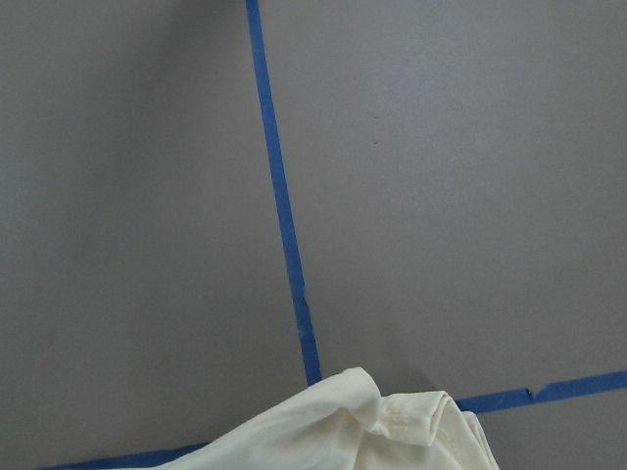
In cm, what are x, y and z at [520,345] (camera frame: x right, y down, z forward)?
(12.9, 7.0, 28.3)

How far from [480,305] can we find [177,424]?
0.209 metres

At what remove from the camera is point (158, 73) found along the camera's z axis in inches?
14.48

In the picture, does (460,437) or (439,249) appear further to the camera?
(439,249)

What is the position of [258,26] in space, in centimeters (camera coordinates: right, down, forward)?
(-4.6, -16.9, 37.0)

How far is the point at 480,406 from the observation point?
0.275 m

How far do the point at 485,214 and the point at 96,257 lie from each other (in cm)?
27.6

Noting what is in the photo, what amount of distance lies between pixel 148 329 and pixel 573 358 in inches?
10.80

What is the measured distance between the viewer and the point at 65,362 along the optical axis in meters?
0.308

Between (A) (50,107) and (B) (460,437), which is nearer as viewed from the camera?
(B) (460,437)

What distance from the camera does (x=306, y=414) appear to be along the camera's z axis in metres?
0.270

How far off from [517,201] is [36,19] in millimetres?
428

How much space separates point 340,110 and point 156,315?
200 mm

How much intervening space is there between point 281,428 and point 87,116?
11.11 inches

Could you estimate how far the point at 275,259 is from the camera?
314 millimetres

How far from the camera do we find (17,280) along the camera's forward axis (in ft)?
1.081

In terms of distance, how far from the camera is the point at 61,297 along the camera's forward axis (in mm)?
322

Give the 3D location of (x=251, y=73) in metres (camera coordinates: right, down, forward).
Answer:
(-0.050, -0.127, 0.359)

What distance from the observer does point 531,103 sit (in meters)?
0.328

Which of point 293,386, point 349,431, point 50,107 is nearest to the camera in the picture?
point 349,431

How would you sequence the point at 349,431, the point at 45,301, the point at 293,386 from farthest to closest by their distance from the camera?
the point at 45,301, the point at 293,386, the point at 349,431

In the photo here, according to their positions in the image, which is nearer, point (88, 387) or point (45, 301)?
point (88, 387)

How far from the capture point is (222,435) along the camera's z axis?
0.285 m
